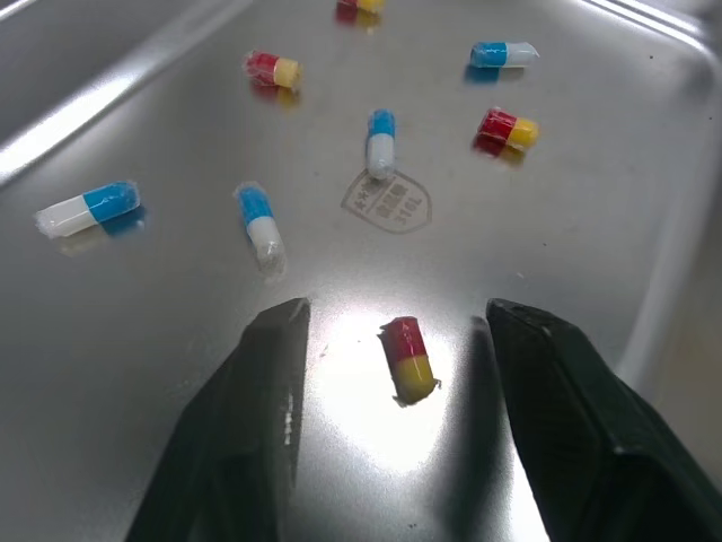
Operator: Figure out whether the red-yellow capsule at (408,361) or the spot at pixel (114,61) is nearer the camera.
Robot: the red-yellow capsule at (408,361)
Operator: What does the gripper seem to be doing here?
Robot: It seems to be lining up to pick up one of the small two-coloured items.
Operator: I'd like the distance from the camera to the spot at pixel (622,43). [mm]
Robot: approximately 164 mm
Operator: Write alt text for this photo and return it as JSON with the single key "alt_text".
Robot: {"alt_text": "Two dark gripper fingers on either side of a red and yellow capsule-shaped item, with more red-yellow and blue-white ones scattered beyond."}
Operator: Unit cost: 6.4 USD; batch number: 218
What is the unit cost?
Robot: The unit cost is 6.4 USD.
Operator: Please report the distance between the lens and the spot at pixel (470,464). [mm]
Robot: approximately 94 mm
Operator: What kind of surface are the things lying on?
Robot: A shiny metal surface, like a sink or tray
Operator: How distant is the spot at pixel (149,167) from the red-yellow capsule at (408,361) (mm)?
Robot: approximately 88 mm
